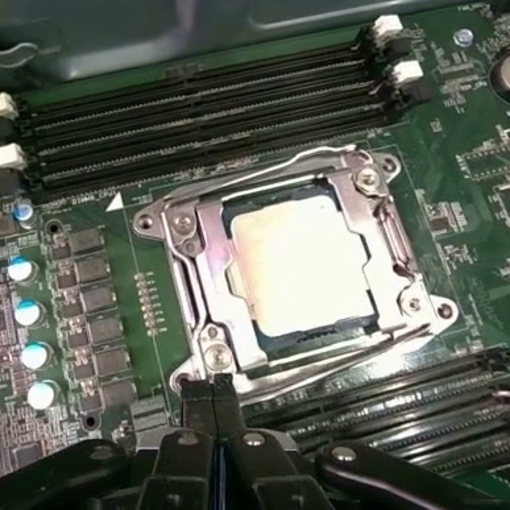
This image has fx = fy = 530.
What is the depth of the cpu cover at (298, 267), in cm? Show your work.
True size ≈ 8.4 cm
Edge pixels: (180, 307), (405, 232)
Apparent size = √((405 - 180)² + (307 - 232)²) = 237 px
Depth = focal length · true size / apparent size = 530 · 8.4 / 237 = 18.8 cm
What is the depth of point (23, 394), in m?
0.170
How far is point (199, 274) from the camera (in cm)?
17.8
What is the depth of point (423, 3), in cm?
21.6
